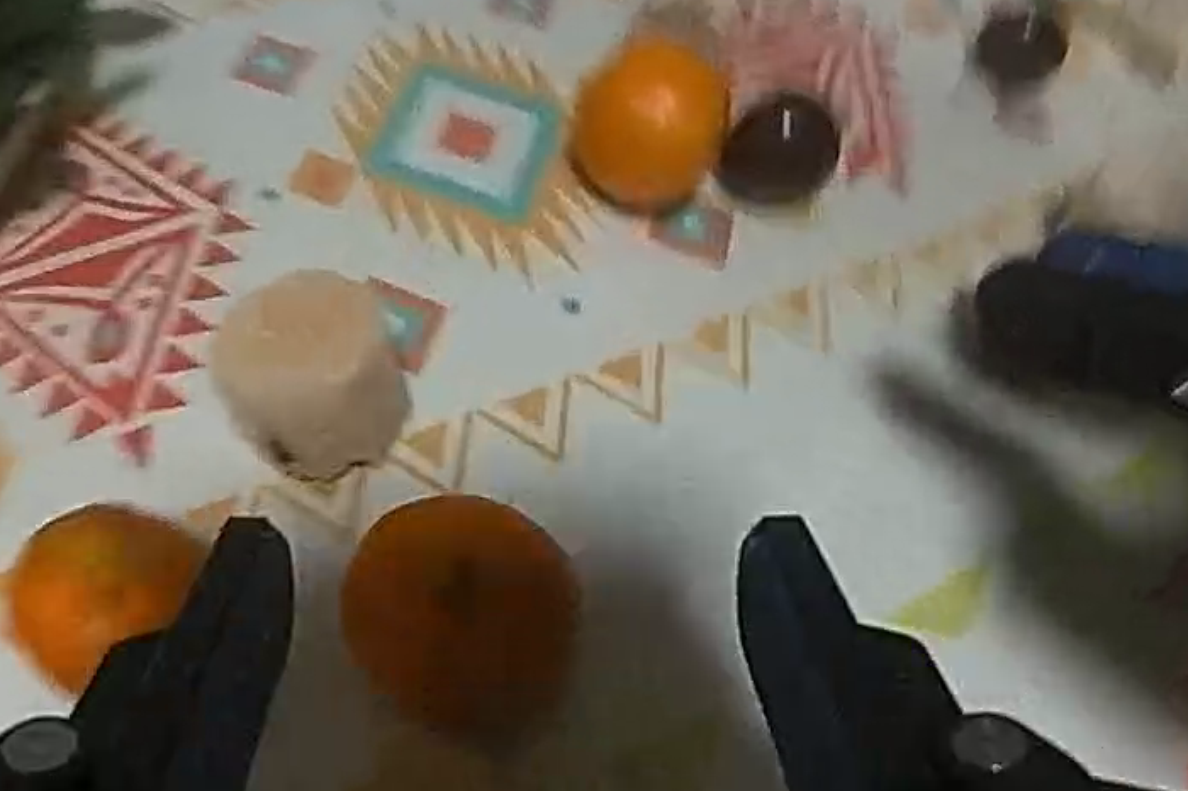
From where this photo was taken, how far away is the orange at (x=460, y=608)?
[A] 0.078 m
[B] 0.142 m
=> B
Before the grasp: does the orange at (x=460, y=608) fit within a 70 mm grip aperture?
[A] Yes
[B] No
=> A
